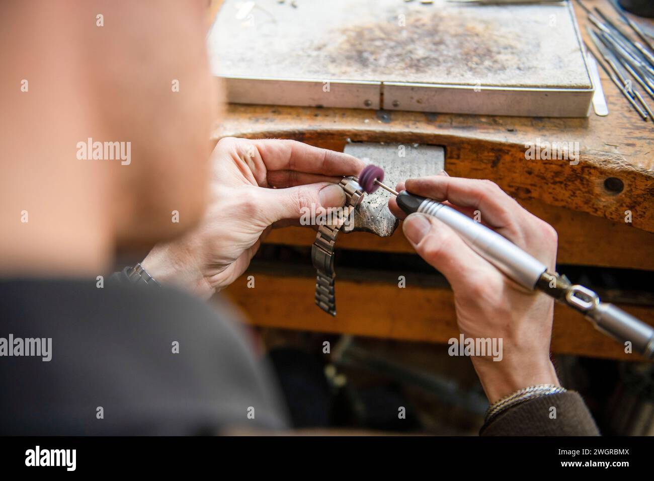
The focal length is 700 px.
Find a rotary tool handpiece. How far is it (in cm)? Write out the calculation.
Position in the image: (479, 240)
Endpoints: (401, 191), (540, 276)
Size in the image = √((540 - 401)² + (276 - 191)²) = 163 px
Actual size ≈ 11.9 cm
Distance = focal length · actual size / size in the image = 700 · 11.9 / 163 = 51.1 cm
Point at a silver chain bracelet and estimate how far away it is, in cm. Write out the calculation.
Position in the image: (521, 398)
Endpoints: (486, 411), (564, 387)
Size in the image = √((564 - 486)² + (411 - 387)²) = 82 px
Actual size ≈ 6.1 cm
Distance = focal length · actual size / size in the image = 700 · 6.1 / 82 = 52.1 cm
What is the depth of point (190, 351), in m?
0.364
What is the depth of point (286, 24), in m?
0.762
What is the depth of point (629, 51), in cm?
74.7
